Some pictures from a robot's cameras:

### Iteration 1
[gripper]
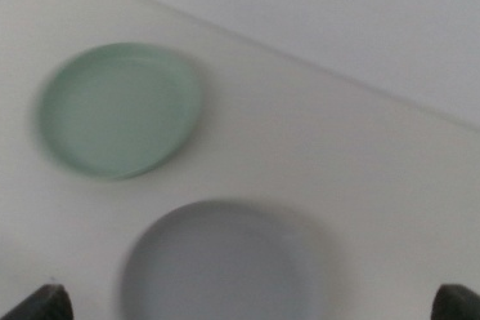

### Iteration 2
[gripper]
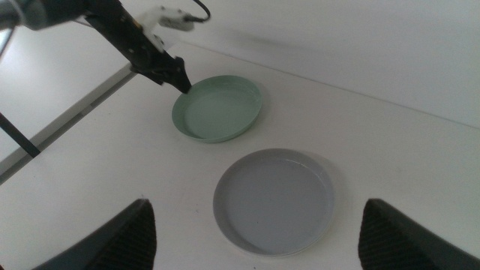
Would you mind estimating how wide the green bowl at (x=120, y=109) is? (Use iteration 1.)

19.0 cm

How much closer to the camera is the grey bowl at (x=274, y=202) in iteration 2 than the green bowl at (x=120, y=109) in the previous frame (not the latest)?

13.9 cm

